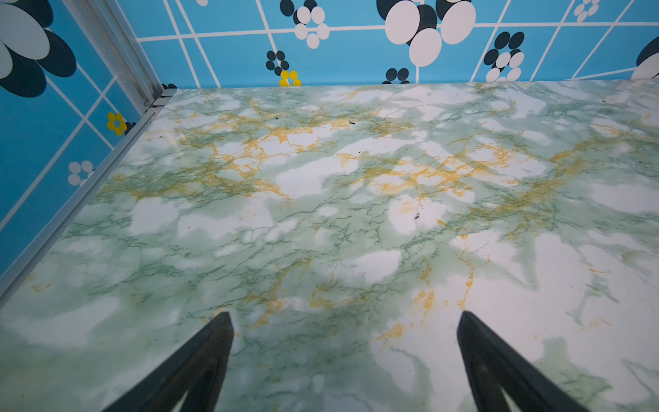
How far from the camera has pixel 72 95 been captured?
0.962ft

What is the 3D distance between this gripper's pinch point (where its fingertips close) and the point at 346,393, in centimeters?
7.6

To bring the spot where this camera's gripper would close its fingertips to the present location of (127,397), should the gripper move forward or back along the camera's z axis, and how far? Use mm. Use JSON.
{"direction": "back", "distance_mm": 38}

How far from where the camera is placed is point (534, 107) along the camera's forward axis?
1.126ft

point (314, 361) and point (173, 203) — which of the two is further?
point (173, 203)

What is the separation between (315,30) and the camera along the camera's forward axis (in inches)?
14.32

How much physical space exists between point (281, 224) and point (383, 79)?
33.2cm

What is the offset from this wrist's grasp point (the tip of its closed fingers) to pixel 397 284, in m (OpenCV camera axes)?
(0.043, 0.016, 0.084)

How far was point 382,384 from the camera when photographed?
14.1cm

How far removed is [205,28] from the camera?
0.35 metres

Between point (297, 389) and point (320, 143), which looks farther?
point (320, 143)

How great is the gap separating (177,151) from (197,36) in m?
0.20

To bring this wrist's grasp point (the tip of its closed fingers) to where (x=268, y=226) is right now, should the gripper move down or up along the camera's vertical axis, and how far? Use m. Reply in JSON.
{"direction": "up", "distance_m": 0.021}

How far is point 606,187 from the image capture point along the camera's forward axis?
243 mm

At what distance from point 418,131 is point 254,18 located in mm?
293

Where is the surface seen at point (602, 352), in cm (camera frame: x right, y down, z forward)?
(16.9, 10.0, 15.1)

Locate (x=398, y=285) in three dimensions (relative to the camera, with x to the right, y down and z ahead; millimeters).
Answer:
(42, 68, 178)

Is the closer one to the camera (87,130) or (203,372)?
(203,372)

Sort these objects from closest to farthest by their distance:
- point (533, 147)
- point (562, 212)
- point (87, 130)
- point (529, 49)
point (562, 212) < point (533, 147) < point (87, 130) < point (529, 49)

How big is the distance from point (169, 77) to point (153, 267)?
0.35 m

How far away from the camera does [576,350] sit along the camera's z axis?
0.15 m

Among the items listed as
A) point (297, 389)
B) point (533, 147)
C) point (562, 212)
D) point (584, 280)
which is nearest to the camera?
point (297, 389)

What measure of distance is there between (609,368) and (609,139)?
0.28 metres

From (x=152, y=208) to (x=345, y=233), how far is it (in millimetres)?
187

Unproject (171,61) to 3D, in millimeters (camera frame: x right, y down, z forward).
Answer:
(-284, -199, 376)

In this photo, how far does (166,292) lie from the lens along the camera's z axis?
17.3 centimetres

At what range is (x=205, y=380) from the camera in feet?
0.26
